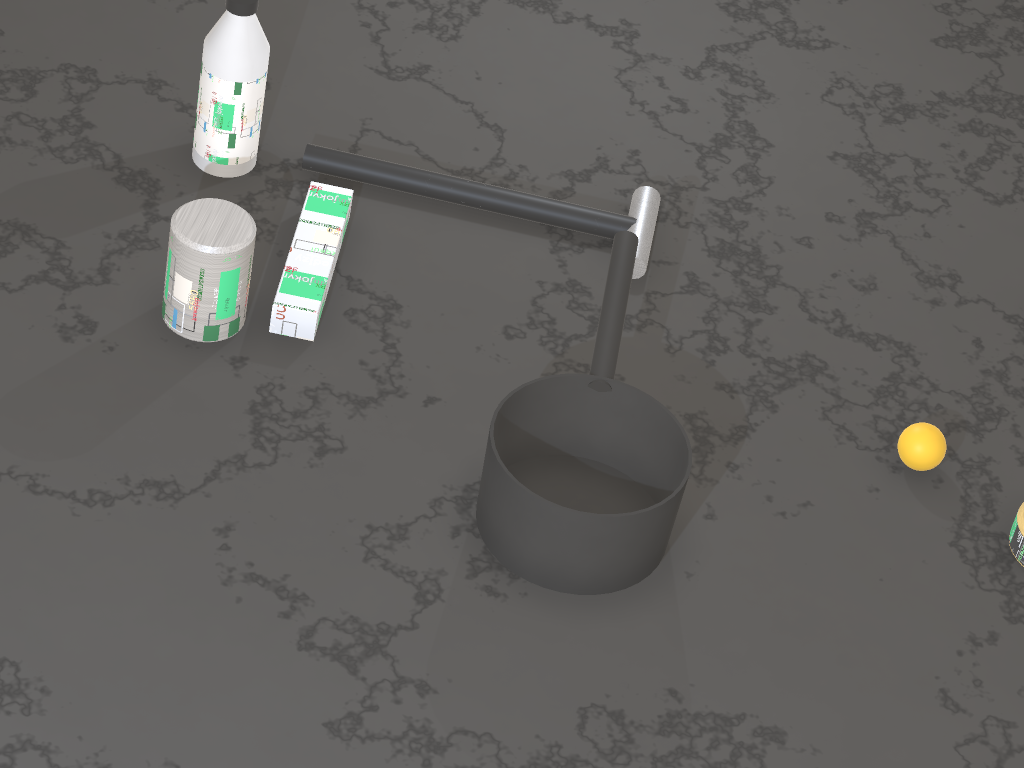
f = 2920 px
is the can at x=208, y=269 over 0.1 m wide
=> No.
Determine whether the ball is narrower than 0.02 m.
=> No.
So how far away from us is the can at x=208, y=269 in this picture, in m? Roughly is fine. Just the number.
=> 2.5
